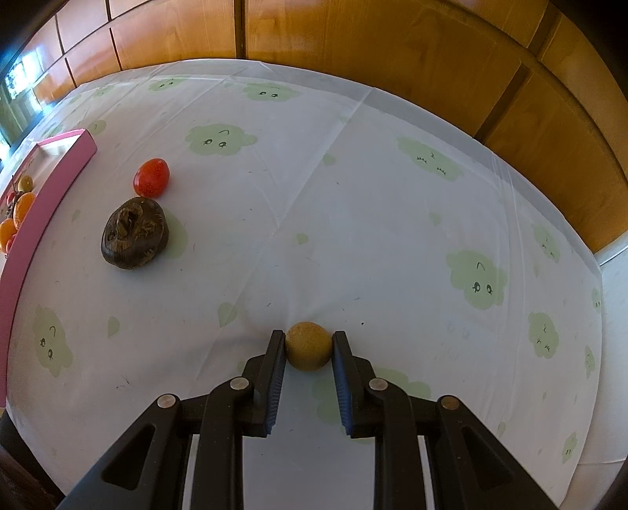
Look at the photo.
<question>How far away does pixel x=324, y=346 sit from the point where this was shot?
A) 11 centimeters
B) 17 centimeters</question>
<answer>A)</answer>
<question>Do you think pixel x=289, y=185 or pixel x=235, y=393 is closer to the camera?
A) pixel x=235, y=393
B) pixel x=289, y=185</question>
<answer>A)</answer>
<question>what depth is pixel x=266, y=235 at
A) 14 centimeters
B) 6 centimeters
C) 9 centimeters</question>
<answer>A)</answer>
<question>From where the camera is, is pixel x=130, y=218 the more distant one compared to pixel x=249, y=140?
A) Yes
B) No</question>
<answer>B)</answer>
